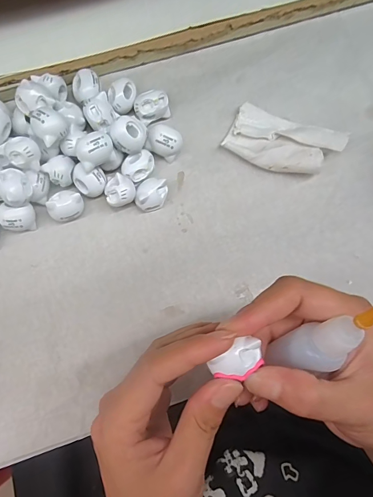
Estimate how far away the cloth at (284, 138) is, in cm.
26.5
